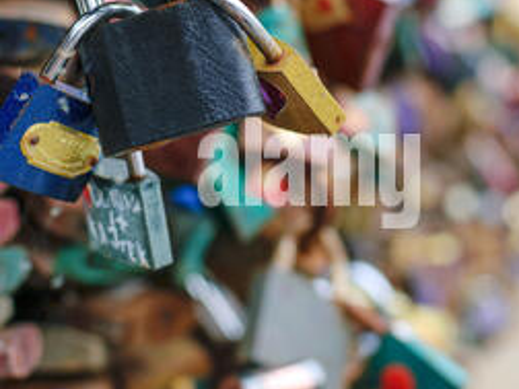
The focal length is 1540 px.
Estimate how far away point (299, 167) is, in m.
0.589
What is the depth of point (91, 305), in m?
0.595
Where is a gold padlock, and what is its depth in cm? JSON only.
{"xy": [272, 64], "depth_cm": 40.5}
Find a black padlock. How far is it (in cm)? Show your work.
Position in the image: (167, 75)
Endpoints: (46, 75), (250, 58)
Span in the image = √((250 - 46)² + (75 - 58)²) = 205 px
Physical span ≈ 5.1 cm
Depth = focal length · physical span / span in the image = 1540 · 5.1 / 205 = 38.3 cm
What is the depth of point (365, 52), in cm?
63.8
